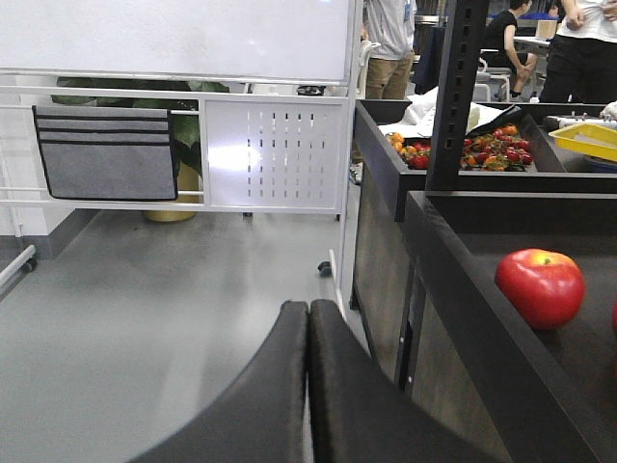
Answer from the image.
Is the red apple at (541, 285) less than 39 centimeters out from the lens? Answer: No.
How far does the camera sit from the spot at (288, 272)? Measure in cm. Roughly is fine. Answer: Looks like 203 centimeters.
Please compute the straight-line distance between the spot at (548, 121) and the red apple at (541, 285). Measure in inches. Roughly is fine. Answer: 40 inches
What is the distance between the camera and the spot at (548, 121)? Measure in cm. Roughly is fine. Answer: Somewhere near 141 centimeters.
